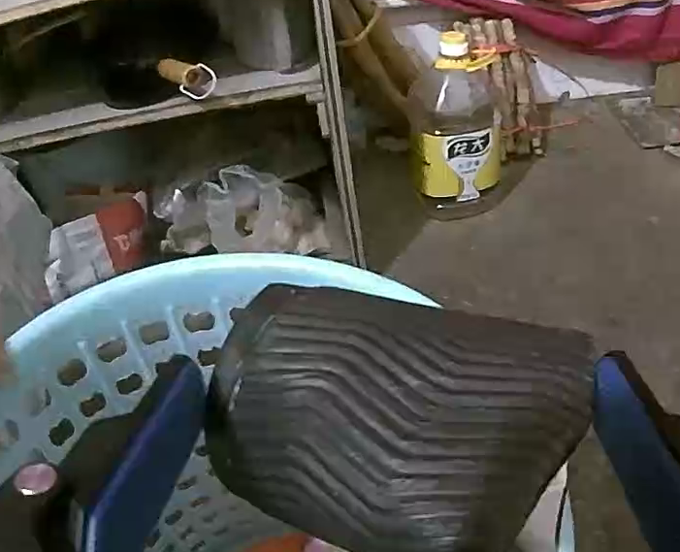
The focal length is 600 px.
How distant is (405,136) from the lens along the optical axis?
3.597ft

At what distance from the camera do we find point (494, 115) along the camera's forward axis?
3.286 ft

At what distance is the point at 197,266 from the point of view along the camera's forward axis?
273 mm

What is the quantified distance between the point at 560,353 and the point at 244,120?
0.975m

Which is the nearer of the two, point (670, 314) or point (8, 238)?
point (8, 238)

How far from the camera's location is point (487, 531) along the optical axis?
0.095 metres

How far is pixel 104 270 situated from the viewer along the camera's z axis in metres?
0.948

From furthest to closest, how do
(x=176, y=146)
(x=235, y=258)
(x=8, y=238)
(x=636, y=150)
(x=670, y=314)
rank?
(x=636, y=150) → (x=176, y=146) → (x=670, y=314) → (x=8, y=238) → (x=235, y=258)

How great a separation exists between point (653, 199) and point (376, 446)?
1149 millimetres

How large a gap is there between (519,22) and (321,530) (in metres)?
1.219

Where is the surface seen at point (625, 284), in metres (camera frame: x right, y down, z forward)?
(0.469, 0.024, 0.911)

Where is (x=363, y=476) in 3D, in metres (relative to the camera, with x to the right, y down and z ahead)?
(0.004, 0.036, 0.103)

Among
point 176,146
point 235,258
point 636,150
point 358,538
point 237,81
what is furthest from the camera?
point 636,150

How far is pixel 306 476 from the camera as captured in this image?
104 millimetres

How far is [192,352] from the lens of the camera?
11.69 inches

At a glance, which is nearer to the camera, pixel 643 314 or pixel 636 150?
pixel 643 314

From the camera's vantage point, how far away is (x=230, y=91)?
771mm

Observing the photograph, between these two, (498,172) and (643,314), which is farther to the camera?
(498,172)

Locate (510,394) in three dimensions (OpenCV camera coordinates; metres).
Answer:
(0.031, 0.022, 0.106)

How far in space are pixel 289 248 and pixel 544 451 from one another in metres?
0.921

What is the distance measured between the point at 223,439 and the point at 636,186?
1184 mm

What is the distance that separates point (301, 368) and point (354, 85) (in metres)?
1.026

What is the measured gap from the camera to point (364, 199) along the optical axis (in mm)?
1152
